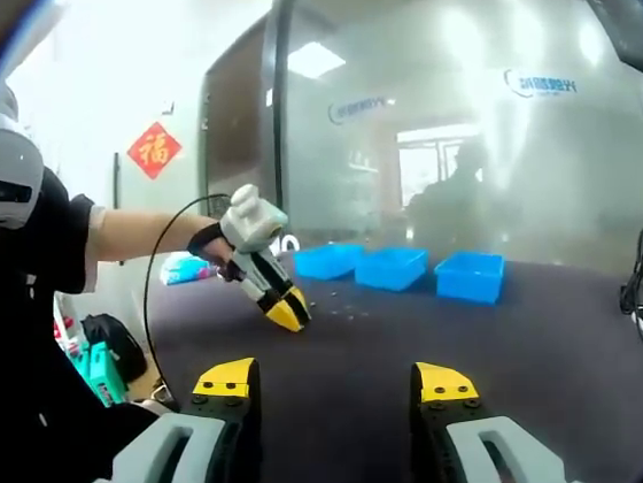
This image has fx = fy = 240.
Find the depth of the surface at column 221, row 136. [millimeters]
1507
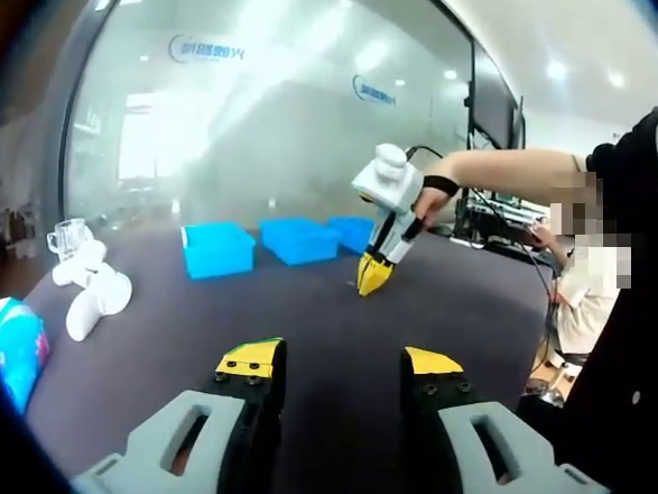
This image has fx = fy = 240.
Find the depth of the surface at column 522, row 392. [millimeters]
131
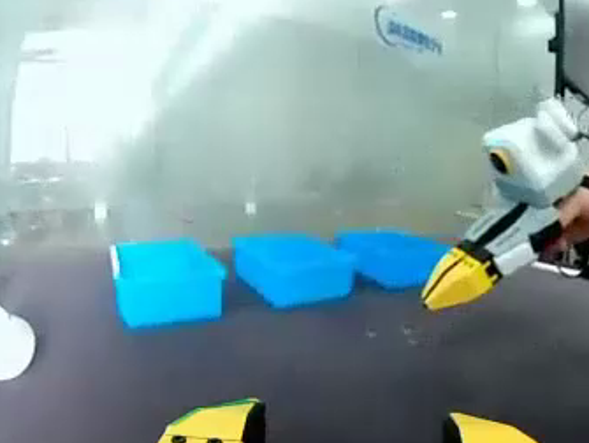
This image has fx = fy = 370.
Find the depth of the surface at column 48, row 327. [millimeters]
322
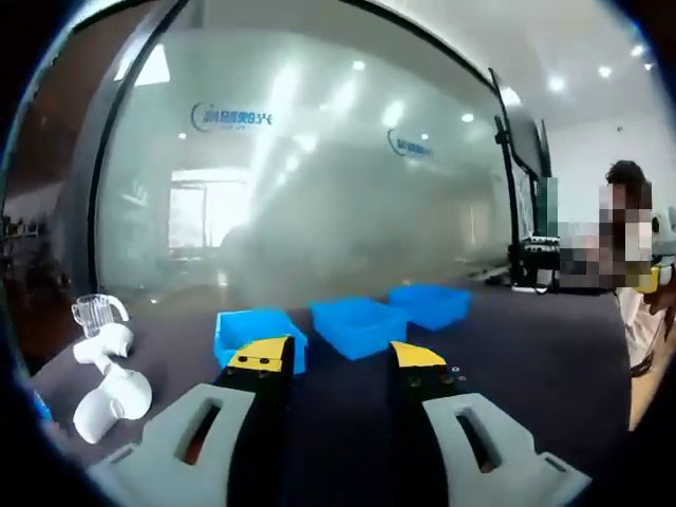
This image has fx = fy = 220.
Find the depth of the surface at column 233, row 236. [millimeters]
499
